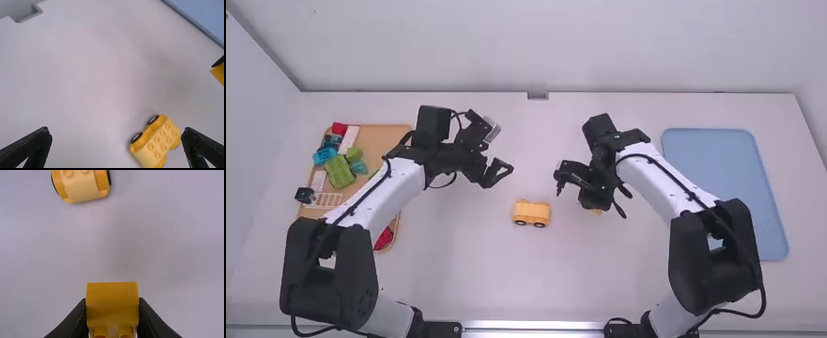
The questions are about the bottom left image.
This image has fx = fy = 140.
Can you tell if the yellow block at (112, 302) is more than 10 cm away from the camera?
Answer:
nope
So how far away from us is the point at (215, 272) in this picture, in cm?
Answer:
about 18.7 cm
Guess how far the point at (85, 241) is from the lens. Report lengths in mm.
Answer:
about 181 mm
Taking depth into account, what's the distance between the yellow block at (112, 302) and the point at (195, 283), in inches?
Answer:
about 6.3 in
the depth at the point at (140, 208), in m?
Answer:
about 0.168 m
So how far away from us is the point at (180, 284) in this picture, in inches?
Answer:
about 7.6 in
